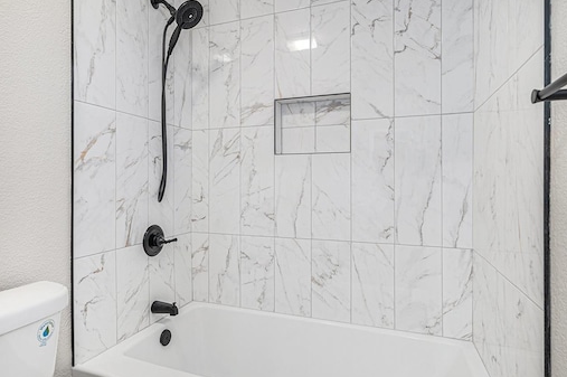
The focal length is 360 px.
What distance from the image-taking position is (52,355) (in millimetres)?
1013

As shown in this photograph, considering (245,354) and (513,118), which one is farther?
(245,354)

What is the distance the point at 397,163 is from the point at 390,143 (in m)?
0.10

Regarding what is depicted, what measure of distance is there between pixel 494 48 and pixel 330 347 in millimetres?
1418

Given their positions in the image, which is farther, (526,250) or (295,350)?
(295,350)

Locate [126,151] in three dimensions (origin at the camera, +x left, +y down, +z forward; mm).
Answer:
(696, -163, 1562)

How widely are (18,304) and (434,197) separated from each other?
158cm

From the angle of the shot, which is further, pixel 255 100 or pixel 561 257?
pixel 255 100

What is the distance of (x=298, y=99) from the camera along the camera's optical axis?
1.85 m

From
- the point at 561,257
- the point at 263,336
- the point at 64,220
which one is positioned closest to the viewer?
the point at 561,257

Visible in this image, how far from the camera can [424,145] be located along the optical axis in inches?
64.8

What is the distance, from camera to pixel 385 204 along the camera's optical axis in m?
1.70

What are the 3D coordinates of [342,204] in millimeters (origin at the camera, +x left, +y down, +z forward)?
(-287, 77, 1765)

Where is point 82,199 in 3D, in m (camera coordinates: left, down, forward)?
(0.77, 0.04, 1.33)

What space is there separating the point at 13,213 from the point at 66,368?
0.62 metres

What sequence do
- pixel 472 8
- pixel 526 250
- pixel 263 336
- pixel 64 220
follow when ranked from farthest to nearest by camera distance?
1. pixel 263 336
2. pixel 472 8
3. pixel 64 220
4. pixel 526 250

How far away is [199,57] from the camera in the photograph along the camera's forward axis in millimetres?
2032

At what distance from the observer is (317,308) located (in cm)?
182

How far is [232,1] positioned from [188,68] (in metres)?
0.43

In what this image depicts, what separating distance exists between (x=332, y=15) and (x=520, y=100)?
108 centimetres

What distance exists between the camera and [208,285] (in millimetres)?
2029

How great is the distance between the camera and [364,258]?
1.73 metres

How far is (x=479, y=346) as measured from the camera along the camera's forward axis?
4.85ft
